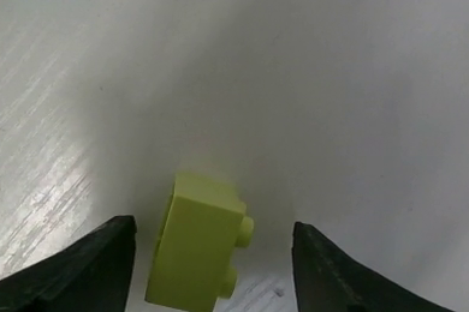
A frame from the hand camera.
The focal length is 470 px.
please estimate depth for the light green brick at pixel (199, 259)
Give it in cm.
It's 13 centimeters away.
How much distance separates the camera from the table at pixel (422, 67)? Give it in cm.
Its depth is about 15 centimeters.
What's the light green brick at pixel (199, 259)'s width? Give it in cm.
It measures about 2 centimeters.
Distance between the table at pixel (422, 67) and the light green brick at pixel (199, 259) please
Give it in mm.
Estimated: 94 millimeters.
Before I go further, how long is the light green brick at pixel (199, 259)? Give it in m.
I'd guess 0.04 meters.
